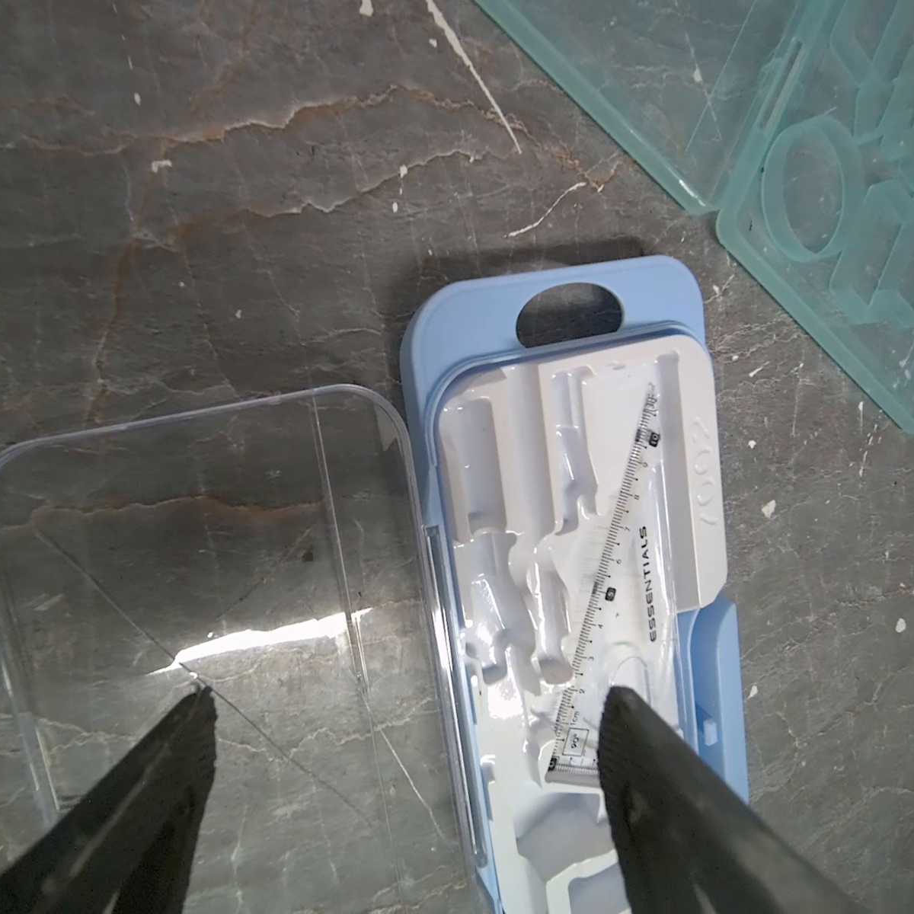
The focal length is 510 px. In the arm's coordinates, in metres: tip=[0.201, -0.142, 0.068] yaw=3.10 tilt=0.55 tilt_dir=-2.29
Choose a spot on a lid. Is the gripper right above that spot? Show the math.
Lid: at (193, 547)
Going straight down, the gripper lands at: (338, 617)
Offset right in the image ≈ -0.039 m
Offset up in the image ≈ 0.023 m
Image right, in the arm's axes = (cos(yaw), sin(yaw)) = (cos(3.10), sin(3.10)) = (-0.999, 0.042)
Image up, in the arm's axes = (-sin(yaw), cos(yaw)) = (-0.042, -0.999)
Move = offset right × image right + offset up × image up = -0.039 × (-0.999, 0.042) + 0.023 × (-0.042, -0.999) = (0.038, -0.025) m
Target = tip + move = (0.201, -0.142) + (0.038, -0.025) = (0.239, -0.167) m
Length of the move = √(0.038² + (-0.025)²) = 0.045 m
Lined up (within 0.02 m)? 0.045 ≥ 0.02, so no
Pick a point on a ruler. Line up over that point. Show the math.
Ruler: at (574, 731)
Going straight down, the gripper lands at: (338, 617)
Offset right in the image ≈ 0.072 m
Offset up in the image ≈ -0.040 m
Image right, in the arm's axes = (cos(yaw), sin(yaw)) = (cos(3.10), sin(3.10)) = (-0.999, 0.042)
Image up, in the arm's axes = (-sin(yaw), cos(yaw)) = (-0.042, -0.999)
Move = offset right × image right + offset up × image up = 0.072 × (-0.999, 0.042) + (-0.040) × (-0.042, -0.999) = (-0.070, 0.043) m
Target = tip + move = (0.201, -0.142) + (-0.070, 0.043) = (0.131, -0.099) m
Length of the move = √((-0.070)² + 0.043²) = 0.082 m
Lined up before the move (within 0.02 m)? 0.082 ≥ 0.02, so no
